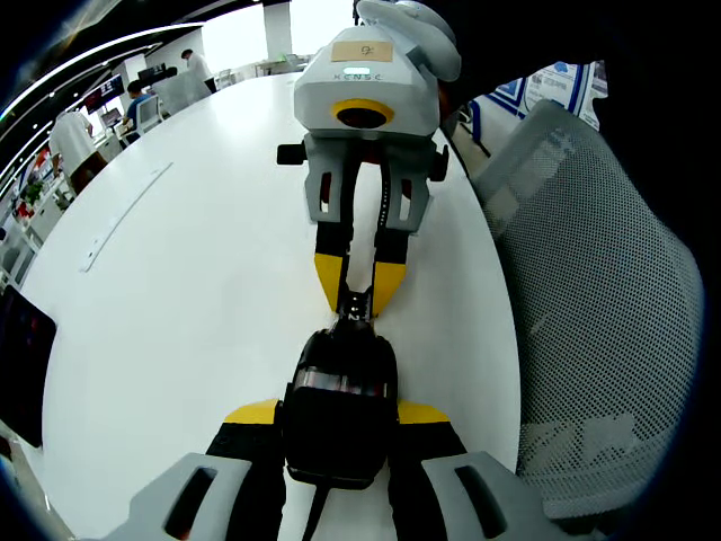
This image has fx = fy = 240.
Quick sanity check: the tape measure located at x=338, y=393 more than 1 in out from the camera? Answer yes or no. yes
Taking depth into account, what's the distance between the tape measure located at x=338, y=393 and the point at x=337, y=256 in inches? Measured point to point, the tape measure located at x=338, y=393 and the point at x=337, y=256 are 4.2 in apart.
How far does the camera sit from the point at x=284, y=191 in inches? The estimated depth of the point at x=284, y=191 from the camera is 11.1 in.
Depth of the point at x=275, y=324 from the viewer in inches? The depth at the point at x=275, y=324 is 7.3 in.
Estimate how far from the lens the point at x=445, y=334 is. Report lengths in inches. The point at x=445, y=334 sits 7.3 in from the camera.
Can you tell how far the point at x=337, y=256 is from the camera in inches? From the viewpoint of this photo, the point at x=337, y=256 is 6.6 in away.
Judging from the image, how far is the point at x=302, y=257 from the point at x=445, y=334 in inches? Going straight from the point at x=302, y=257 to the point at x=445, y=334 covers 5.8 in.
